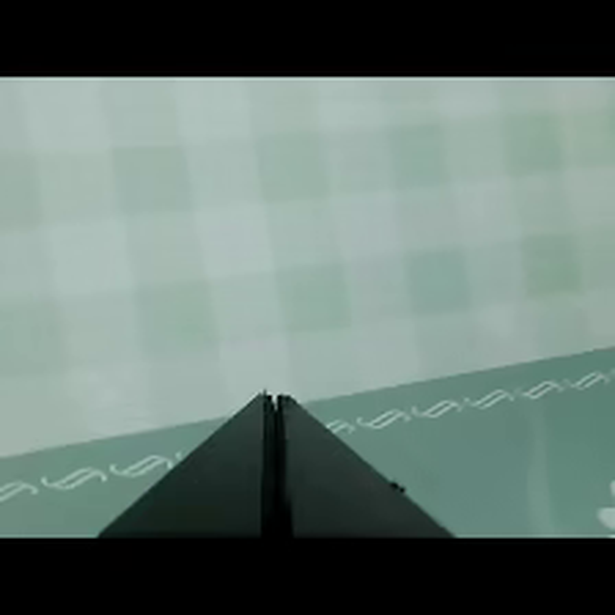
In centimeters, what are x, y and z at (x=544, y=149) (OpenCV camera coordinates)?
(16.2, -10.6, 41.3)

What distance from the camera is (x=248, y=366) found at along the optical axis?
0.364 meters

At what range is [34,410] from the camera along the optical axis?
337 mm

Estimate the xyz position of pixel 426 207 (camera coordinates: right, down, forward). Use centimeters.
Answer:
(8.3, -6.6, 39.2)

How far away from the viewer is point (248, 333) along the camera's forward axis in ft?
1.196

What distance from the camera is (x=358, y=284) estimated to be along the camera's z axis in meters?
0.380

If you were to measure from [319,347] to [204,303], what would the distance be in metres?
0.070

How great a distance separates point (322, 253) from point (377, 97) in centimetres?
9.9

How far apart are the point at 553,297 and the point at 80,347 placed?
28.3cm

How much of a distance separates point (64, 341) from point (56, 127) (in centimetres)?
11.2

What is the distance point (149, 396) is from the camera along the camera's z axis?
0.351m

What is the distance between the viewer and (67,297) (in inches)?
13.45

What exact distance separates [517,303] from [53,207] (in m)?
0.275

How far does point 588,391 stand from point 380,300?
152 mm

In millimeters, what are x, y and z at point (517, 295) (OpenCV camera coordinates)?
(142, -14, 406)

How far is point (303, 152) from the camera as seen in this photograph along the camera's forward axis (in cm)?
37.5

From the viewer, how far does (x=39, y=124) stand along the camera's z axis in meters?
0.342

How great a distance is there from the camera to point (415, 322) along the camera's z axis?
1.276ft
